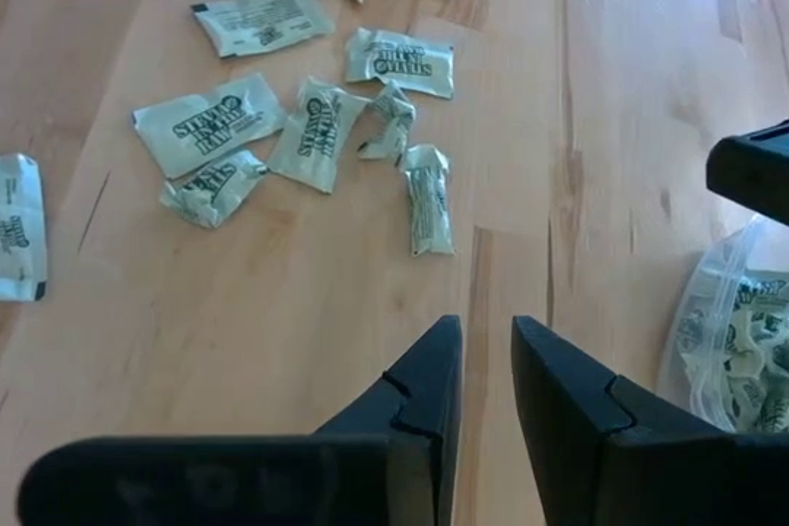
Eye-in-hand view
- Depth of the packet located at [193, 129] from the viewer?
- The packet located at [193, 129] sits about 8.4 in away.
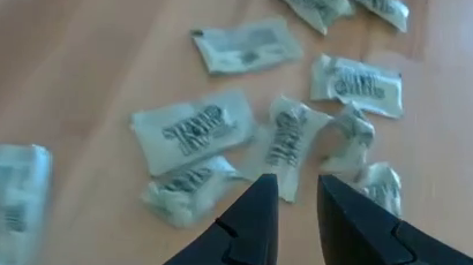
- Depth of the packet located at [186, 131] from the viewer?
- The packet located at [186, 131] sits about 7.5 in away.
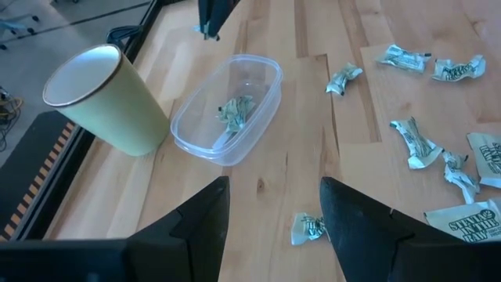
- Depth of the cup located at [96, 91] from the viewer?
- The cup located at [96, 91] sits about 9.8 in away.
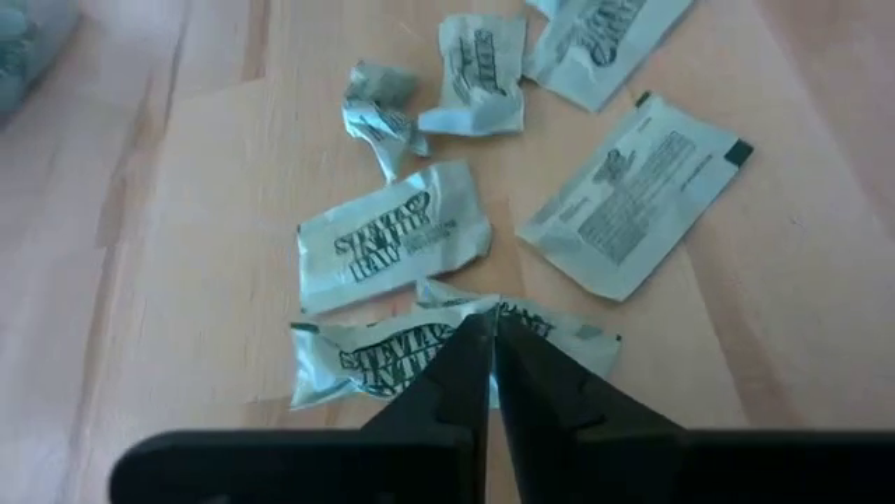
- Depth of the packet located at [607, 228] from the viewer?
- The packet located at [607, 228] sits about 4.9 in away.
